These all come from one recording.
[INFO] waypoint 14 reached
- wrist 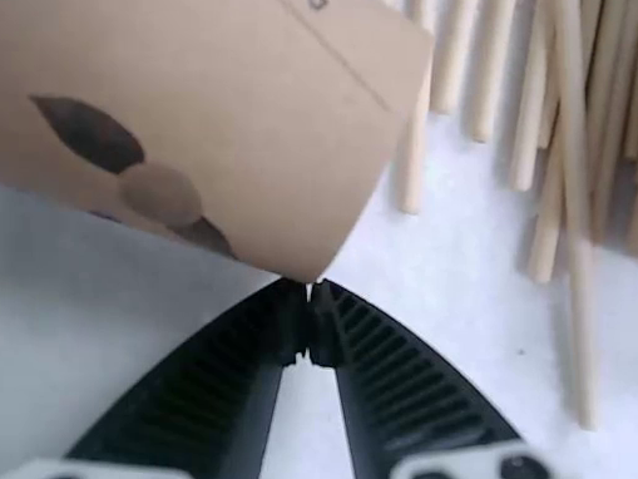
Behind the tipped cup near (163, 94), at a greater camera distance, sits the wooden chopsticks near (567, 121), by seven centimetres.
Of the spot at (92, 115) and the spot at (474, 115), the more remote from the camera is the spot at (474, 115).
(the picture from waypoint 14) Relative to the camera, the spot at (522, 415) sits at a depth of sixteen centimetres.
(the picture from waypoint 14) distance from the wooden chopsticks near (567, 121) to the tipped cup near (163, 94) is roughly twelve centimetres
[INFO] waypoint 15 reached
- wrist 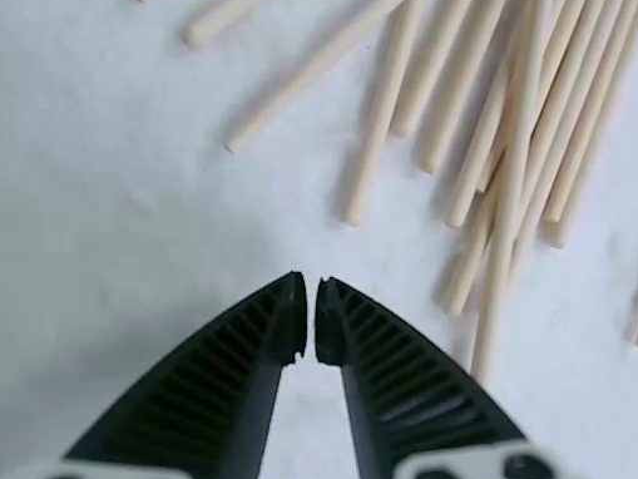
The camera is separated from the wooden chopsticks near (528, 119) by seventeen centimetres.
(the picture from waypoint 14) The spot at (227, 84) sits eight centimetres from the camera.
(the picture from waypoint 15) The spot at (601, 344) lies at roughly nineteen centimetres from the camera.
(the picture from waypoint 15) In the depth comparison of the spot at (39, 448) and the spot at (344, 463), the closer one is the spot at (39, 448).
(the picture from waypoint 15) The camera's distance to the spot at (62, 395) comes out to fourteen centimetres.
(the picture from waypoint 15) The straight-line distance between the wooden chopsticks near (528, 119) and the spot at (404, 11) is five centimetres.
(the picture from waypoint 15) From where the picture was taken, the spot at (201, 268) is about fifteen centimetres away.
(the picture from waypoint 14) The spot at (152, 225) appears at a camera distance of ten centimetres.
